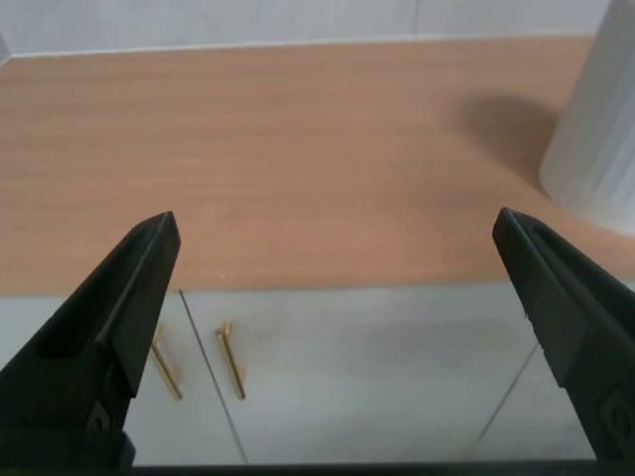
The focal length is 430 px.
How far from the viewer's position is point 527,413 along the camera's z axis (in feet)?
2.308

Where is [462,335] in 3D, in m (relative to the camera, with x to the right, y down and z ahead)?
(0.163, 0.110, 0.490)

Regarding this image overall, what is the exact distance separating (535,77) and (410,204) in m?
0.420

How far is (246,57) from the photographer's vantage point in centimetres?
78.9

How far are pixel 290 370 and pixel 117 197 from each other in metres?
0.292

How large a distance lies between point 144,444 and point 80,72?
66.6 cm

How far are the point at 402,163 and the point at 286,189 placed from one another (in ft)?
0.491

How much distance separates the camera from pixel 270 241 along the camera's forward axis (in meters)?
0.432

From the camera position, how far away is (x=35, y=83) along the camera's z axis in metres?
0.717

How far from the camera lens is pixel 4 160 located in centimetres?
54.5

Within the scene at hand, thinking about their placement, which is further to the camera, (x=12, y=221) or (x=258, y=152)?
(x=258, y=152)

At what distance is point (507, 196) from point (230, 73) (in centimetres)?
49.9

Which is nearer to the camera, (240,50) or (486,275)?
(486,275)

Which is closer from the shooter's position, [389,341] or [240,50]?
[389,341]

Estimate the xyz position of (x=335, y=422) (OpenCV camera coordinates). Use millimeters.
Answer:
(28, 294, 685)

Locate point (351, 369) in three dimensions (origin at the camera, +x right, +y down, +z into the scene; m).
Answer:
(0.042, 0.165, 0.542)

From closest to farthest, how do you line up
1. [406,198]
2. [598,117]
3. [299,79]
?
[598,117], [406,198], [299,79]

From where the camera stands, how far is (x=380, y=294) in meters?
0.407

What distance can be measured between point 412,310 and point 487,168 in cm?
21.0

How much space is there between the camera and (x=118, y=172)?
0.522m

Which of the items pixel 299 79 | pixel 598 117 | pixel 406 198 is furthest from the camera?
pixel 299 79

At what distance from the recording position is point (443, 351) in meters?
0.517

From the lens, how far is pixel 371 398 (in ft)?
2.033
